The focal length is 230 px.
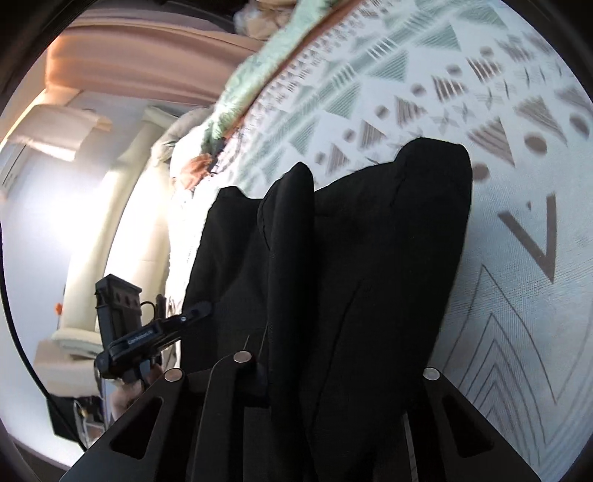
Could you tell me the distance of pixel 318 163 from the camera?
242 millimetres

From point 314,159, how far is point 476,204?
0.193 m

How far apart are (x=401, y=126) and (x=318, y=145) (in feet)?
0.387

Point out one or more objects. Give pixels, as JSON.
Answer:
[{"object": "garment", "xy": [389, 241]}, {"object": "bed cover", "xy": [518, 296]}]

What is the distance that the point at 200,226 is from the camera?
696 millimetres

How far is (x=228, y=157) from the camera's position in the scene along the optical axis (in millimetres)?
681

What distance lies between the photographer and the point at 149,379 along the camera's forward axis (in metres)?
0.198

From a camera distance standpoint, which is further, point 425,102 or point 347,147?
point 347,147

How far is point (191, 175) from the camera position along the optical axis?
3.249 feet

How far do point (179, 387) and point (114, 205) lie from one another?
155.6cm

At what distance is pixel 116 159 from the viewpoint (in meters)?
1.111

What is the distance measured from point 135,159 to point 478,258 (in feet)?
5.888

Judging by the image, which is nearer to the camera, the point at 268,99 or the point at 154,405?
the point at 154,405

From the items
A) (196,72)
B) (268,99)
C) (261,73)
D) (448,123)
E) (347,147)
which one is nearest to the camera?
(448,123)

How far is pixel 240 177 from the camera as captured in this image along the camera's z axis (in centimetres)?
49.0

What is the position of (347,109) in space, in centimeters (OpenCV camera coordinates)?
(5.7, -17.3, 22.8)

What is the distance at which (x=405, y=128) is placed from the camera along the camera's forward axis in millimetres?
152

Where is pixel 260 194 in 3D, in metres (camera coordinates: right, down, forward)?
(-0.063, -0.097, 0.354)
